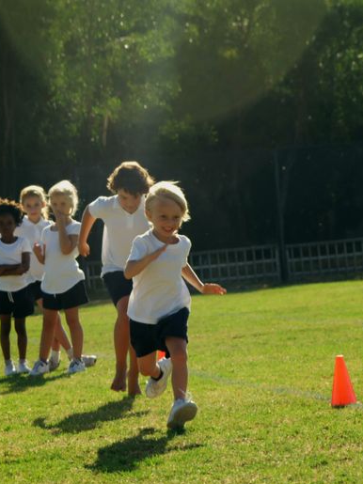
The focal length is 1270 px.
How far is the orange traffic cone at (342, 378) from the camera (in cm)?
796.9
